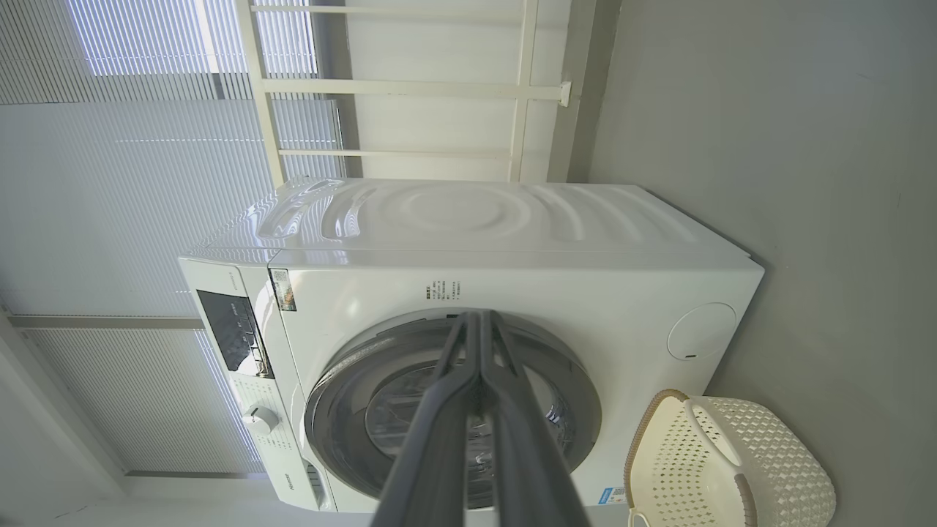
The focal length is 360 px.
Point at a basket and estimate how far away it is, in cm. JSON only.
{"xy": [747, 451], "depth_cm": 39.4}
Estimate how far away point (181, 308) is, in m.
1.481
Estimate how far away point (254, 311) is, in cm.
47.8
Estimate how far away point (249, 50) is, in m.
0.940
